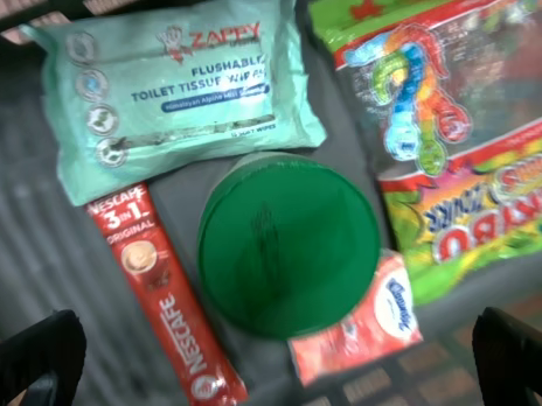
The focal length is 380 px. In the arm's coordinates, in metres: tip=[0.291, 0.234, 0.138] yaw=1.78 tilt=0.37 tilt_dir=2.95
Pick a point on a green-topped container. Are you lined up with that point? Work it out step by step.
Green-topped container: at (289, 230)
Going straight down, the gripper lands at: (263, 282)
Gap right in the image ≈ 0.009 m
Gap up in the image ≈ 0.019 m
Image right, in the arm's axes = (cos(yaw), sin(yaw)) = (cos(1.78), sin(1.78)) = (-0.208, 0.978)
Image up, in the arm's axes = (-sin(yaw), cos(yaw)) = (-0.978, -0.208)
Move = gap right × image right + gap up × image up = 0.009 × (-0.208, 0.978) + 0.019 × (-0.978, -0.208) = (-0.020, 0.005) m
New position = tip + move = (0.291, 0.234) + (-0.020, 0.005) = (0.271, 0.239) m
Distance to move = √((-0.020)² + 0.005²) = 0.021 m
Lined up (within 0.02 m)? 0.021 ≥ 0.02, so no
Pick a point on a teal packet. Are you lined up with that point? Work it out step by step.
Teal packet: at (175, 83)
Going straight down, the gripper lands at: (263, 282)
Gap right in the image ≈ -0.034 m
Gap up in the image ≈ 0.075 m
Image right, in the arm's axes = (cos(yaw), sin(yaw)) = (cos(1.78), sin(1.78)) = (-0.208, 0.978)
Image up, in the arm's axes = (-sin(yaw), cos(yaw)) = (-0.978, -0.208)
Move = gap right × image right + gap up × image up = -0.034 × (-0.208, 0.978) + 0.075 × (-0.978, -0.208) = (-0.066, -0.049) m
New position = tip + move = (0.291, 0.234) + (-0.066, -0.049) = (0.225, 0.185) m
Distance to move = √((-0.066)² + (-0.049)²) = 0.082 m
Lined up (within 0.02 m)? 0.082 ≥ 0.02, so no
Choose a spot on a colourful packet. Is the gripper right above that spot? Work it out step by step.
Colourful packet: at (377, 330)
Going straight down, the gripper lands at: (263, 282)
Gap right in the image ≈ 0.067 m
Gap up in the image ≈ -0.049 m
Image right, in the arm's axes = (cos(yaw), sin(yaw)) = (cos(1.78), sin(1.78)) = (-0.208, 0.978)
Image up, in the arm's axes = (-sin(yaw), cos(yaw)) = (-0.978, -0.208)
Move = gap right × image right + gap up × image up = 0.067 × (-0.208, 0.978) + (-0.049) × (-0.978, -0.208) = (0.034, 0.076) m
New position = tip + move = (0.291, 0.234) + (0.034, 0.076) = (0.325, 0.310) m
Distance to move = √(0.034² + 0.076²) = 0.083 m
Lined up (within 0.02 m)? 0.083 ≥ 0.02, so no
